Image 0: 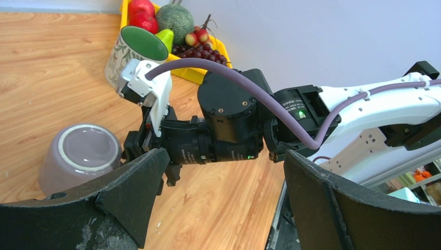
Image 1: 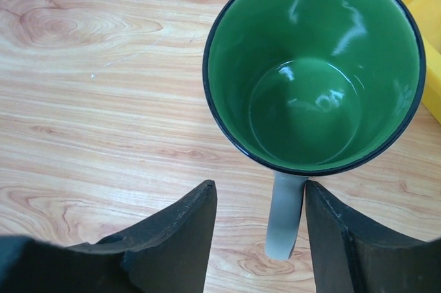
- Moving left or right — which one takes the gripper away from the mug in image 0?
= right
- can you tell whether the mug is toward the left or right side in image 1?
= right
